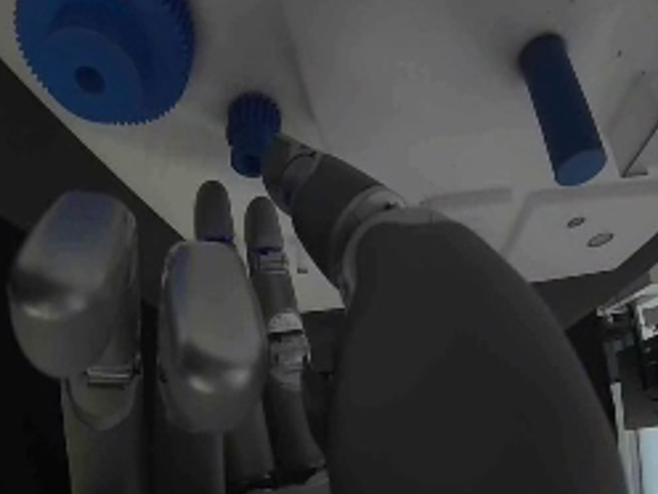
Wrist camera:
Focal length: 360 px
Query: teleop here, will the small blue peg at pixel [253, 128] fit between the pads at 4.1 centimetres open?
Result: yes
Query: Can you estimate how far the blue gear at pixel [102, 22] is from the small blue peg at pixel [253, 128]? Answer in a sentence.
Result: Going straight from the small blue peg at pixel [253, 128] to the blue gear at pixel [102, 22] covers 6 centimetres.
